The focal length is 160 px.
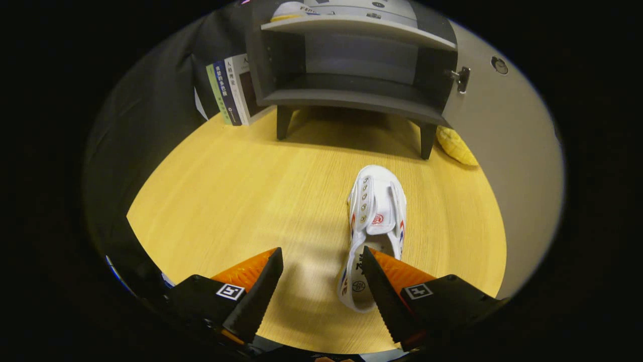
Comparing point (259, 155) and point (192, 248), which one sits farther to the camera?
point (259, 155)

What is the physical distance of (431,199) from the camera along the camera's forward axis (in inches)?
8.88

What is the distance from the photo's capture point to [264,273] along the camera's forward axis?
0.312ft

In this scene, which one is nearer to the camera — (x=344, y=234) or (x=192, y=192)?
(x=344, y=234)

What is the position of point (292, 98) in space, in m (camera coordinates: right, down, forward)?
(-0.054, -0.166, 0.226)

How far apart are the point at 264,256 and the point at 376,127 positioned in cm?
35.0

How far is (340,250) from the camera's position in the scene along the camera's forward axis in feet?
0.65

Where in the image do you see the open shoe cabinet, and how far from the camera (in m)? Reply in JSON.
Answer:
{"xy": [351, 65], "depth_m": 0.366}

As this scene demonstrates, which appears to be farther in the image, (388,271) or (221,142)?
(221,142)

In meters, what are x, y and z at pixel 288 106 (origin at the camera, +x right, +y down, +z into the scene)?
(-0.071, -0.177, 0.272)

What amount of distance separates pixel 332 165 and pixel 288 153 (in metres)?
0.09

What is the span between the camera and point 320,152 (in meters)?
0.30

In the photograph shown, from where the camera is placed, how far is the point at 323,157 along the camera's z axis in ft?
0.95

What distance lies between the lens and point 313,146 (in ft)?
1.00

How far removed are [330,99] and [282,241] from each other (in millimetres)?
247

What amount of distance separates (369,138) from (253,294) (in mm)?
334

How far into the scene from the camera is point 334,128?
337 millimetres

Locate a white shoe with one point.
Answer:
(376,211)

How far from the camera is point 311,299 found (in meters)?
0.16
